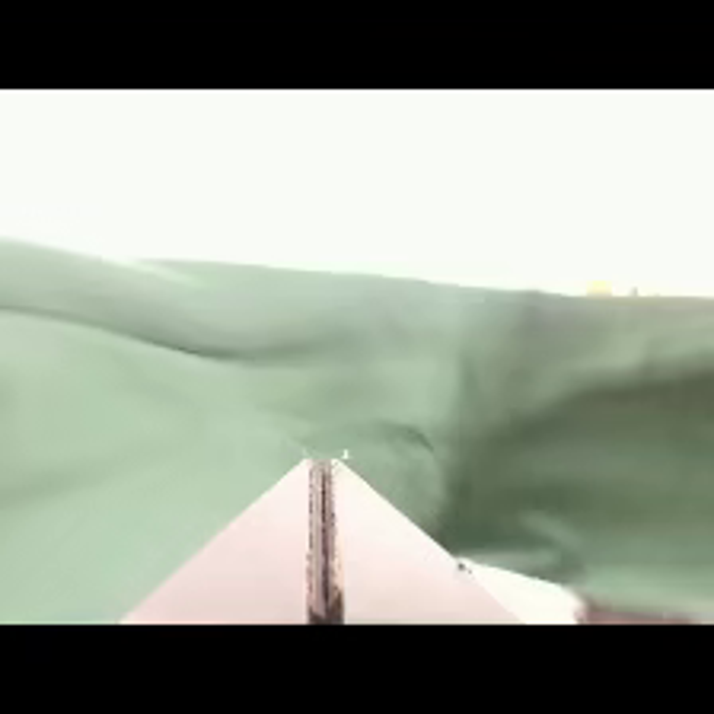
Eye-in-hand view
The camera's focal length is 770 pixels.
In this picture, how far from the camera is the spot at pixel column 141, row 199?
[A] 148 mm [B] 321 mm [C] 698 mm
[B]
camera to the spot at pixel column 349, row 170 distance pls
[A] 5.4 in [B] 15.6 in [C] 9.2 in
[B]
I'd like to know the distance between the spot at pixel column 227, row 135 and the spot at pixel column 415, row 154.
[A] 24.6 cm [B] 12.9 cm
[B]
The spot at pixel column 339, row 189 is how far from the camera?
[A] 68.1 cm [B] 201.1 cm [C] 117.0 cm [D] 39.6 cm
[D]
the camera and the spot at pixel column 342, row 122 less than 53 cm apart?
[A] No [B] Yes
[B]
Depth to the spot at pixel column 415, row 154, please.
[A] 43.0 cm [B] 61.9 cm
[A]
